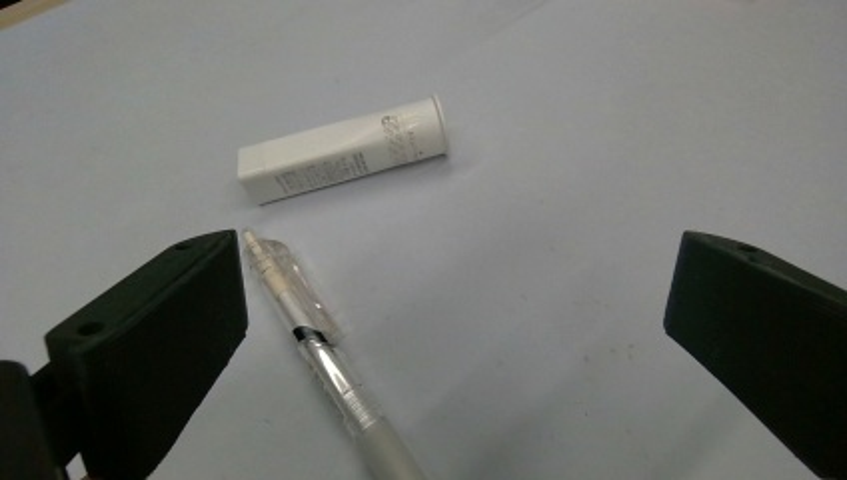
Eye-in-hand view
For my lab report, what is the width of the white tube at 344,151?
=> roughly 0.9 inches
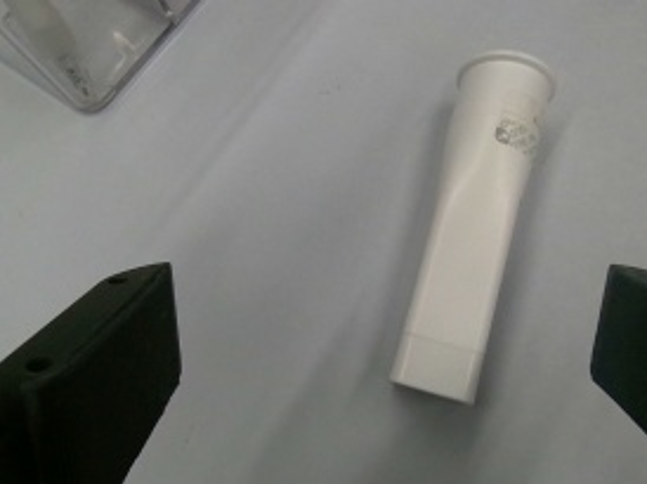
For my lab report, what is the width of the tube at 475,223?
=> roughly 0.8 inches
